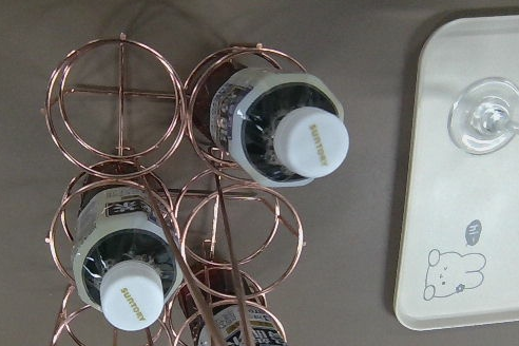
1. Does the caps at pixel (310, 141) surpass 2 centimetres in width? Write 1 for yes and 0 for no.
1
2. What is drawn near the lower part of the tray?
It has a simple line drawing of a cute animal with a small dark speech bubble above it.
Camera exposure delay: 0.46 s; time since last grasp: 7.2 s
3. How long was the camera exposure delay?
The camera exposure delay was 0.46 s.
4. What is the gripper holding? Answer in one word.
Nothing
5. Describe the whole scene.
A copper-coloured wire rack with round rings stands on a grey-brown surface and holds bottles, two of them with white caps facing the camera. To the right is a pale tray with a cartoon animal drawn on it and a clear glass item near its top.
